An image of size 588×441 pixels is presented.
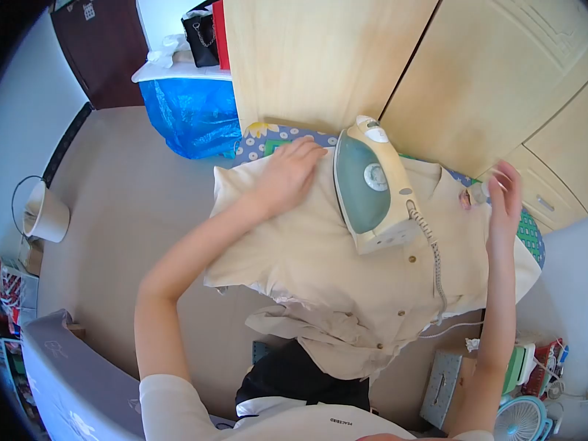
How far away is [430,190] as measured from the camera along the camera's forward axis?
401mm

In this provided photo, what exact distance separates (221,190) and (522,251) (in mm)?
731

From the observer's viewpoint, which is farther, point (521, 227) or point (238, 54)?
point (521, 227)

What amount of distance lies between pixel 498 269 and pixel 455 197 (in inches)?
9.11

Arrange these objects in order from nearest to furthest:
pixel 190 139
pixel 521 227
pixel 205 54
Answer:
pixel 521 227 → pixel 205 54 → pixel 190 139

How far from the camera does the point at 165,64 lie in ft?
1.732

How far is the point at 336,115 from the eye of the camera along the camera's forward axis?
1.309 feet

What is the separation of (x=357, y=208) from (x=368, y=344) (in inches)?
10.73

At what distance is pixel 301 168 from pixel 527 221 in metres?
0.664

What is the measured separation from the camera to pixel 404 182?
270mm

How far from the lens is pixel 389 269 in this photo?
33.4 centimetres

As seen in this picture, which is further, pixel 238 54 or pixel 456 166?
pixel 456 166

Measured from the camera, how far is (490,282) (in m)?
0.222

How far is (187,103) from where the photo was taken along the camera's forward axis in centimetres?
65.2

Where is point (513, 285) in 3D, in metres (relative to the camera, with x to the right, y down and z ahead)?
(0.302, 0.090, 0.190)

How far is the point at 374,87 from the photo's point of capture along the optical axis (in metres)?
0.317

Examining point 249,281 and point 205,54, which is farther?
point 205,54

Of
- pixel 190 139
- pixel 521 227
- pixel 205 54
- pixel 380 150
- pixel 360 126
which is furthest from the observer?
pixel 190 139

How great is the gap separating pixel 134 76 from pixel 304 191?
0.806 m

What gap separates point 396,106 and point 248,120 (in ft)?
1.027

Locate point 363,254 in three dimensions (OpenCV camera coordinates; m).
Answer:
(0.108, 0.054, 0.340)

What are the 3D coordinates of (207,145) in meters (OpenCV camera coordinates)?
(-0.327, -0.280, 0.776)

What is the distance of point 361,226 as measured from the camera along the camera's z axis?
319 millimetres
